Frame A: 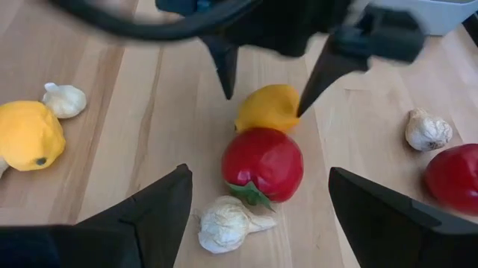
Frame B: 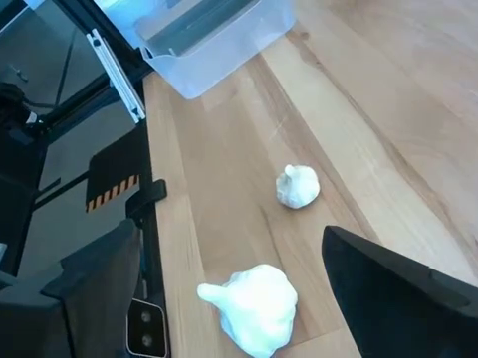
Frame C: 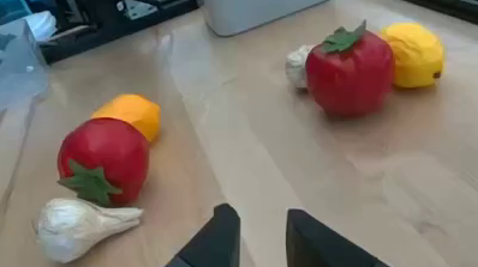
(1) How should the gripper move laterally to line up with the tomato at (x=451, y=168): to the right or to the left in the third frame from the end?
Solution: Right
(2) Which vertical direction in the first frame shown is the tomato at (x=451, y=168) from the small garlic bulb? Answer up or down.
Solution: Down
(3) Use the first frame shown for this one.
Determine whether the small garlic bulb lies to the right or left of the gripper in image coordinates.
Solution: Left
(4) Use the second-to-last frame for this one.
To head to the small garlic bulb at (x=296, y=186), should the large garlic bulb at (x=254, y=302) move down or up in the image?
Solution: Up
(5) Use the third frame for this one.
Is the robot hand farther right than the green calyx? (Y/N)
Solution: Y
